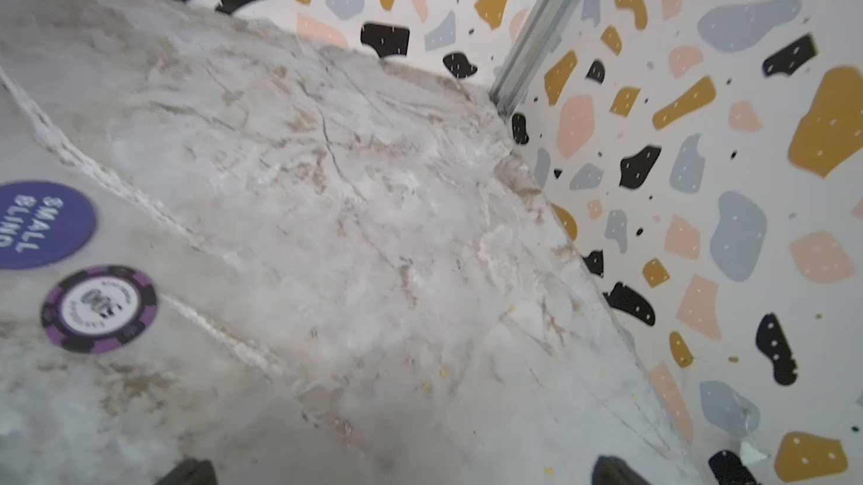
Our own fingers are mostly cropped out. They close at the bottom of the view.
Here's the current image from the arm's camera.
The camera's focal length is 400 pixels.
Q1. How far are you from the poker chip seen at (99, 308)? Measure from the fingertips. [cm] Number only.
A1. 15

